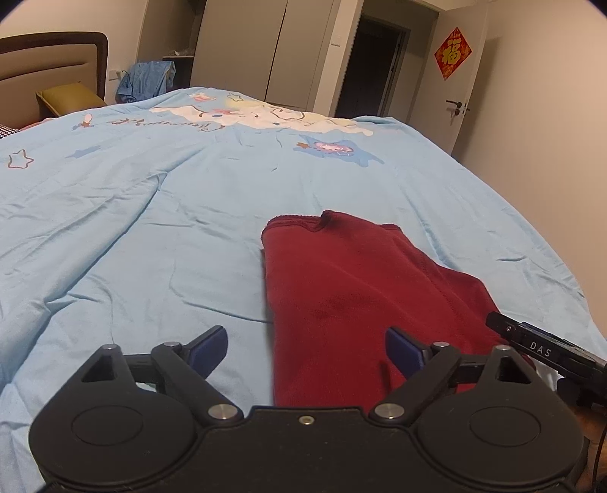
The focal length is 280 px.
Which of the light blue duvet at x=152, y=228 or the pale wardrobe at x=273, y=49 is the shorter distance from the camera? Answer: the light blue duvet
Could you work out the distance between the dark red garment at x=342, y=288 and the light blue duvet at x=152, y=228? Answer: 0.8ft
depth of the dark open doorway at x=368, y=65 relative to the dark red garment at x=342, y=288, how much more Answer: 10.3ft
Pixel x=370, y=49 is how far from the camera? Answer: 10.6ft
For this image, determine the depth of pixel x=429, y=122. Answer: 7.1ft
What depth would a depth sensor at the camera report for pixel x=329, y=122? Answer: 4.0ft
